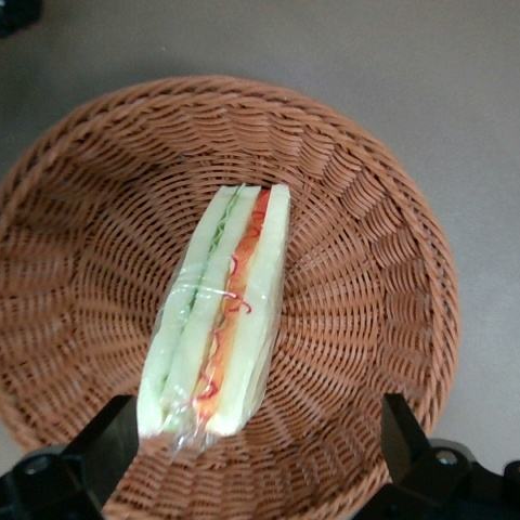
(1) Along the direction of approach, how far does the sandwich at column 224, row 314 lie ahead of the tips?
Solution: 4.7 centimeters
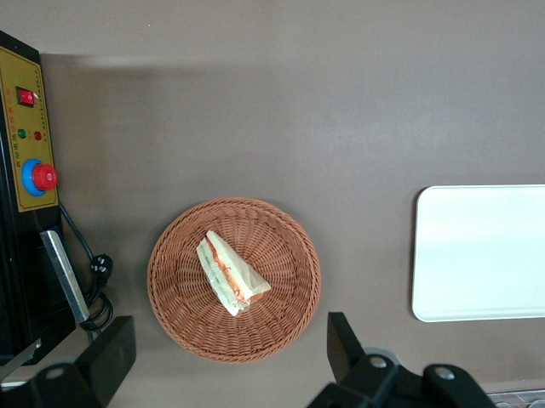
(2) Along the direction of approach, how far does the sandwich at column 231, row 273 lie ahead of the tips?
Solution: 33.8 centimeters
